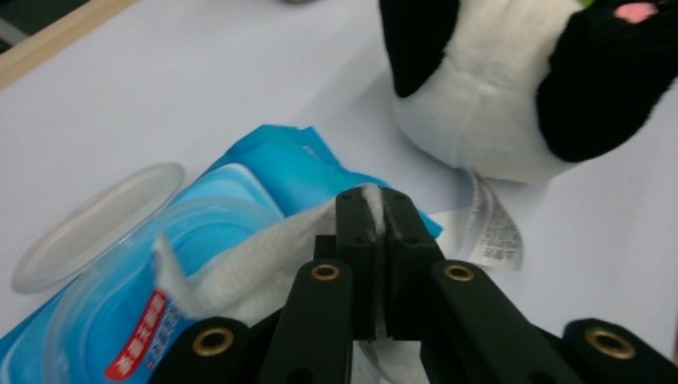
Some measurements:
- What is the distance between the camera and the point at (661,277)? Answer in centimetres. Reply in plain English.
- Depth: 21.4 centimetres.
- The point at (251,18) and the point at (550,74): which of them is farther from the lens? Reply in plain English.
- The point at (251,18), it's more distant.
- how about the point at (160,212), is it farther than 9 centimetres from the camera
Reply YES or NO.
- YES
- quick q: the point at (378,28) farther from cam than the point at (474,242)? Reply YES or NO.
- YES
- Compute the norm of the vector from the point at (550,74) to the point at (160,212). Answer in centimetres. Reply in plain English.
- I'd say 20.1 centimetres.
- Give me the depth of the point at (112,189). Answer in centimetres. Reply in plain English.
- The camera is 19.5 centimetres from the point at (112,189).
- what is distance between the point at (378,28) and the point at (661,277)
Answer in centimetres. Reply in plain English.
- The distance is about 28.9 centimetres.
